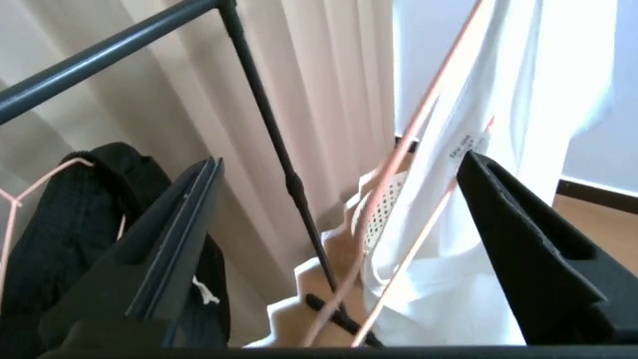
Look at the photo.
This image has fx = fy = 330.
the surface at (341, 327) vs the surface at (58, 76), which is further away That's the surface at (341, 327).
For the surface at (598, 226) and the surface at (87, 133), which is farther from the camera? The more distant is the surface at (598, 226).
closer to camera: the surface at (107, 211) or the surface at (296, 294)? Closer: the surface at (107, 211)
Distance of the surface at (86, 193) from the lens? 40.5 cm or so.
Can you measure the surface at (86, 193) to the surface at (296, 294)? 107.3 cm
